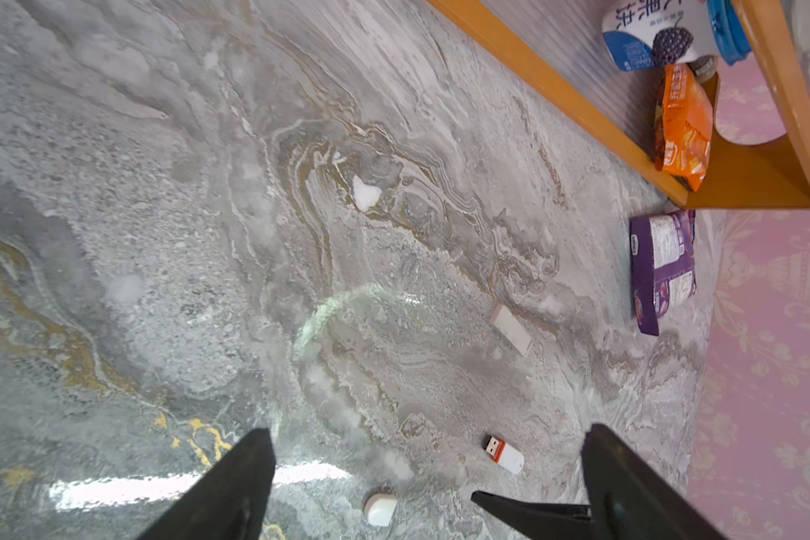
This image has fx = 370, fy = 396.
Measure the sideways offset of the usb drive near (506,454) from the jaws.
6.7 centimetres to the right
